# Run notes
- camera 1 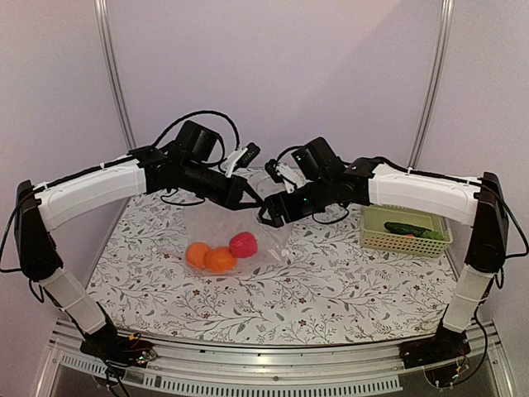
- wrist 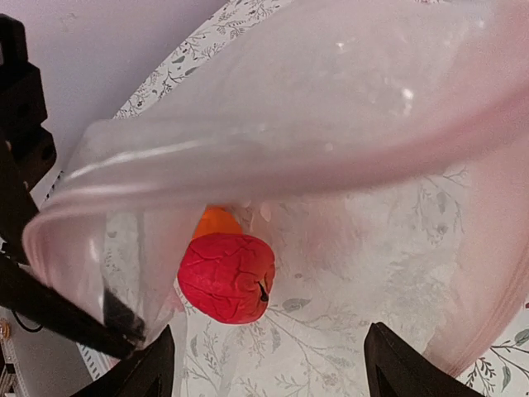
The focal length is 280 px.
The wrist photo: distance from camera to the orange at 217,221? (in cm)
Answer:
25.0
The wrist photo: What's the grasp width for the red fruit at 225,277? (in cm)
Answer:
6.3
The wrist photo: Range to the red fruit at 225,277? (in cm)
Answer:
16.4
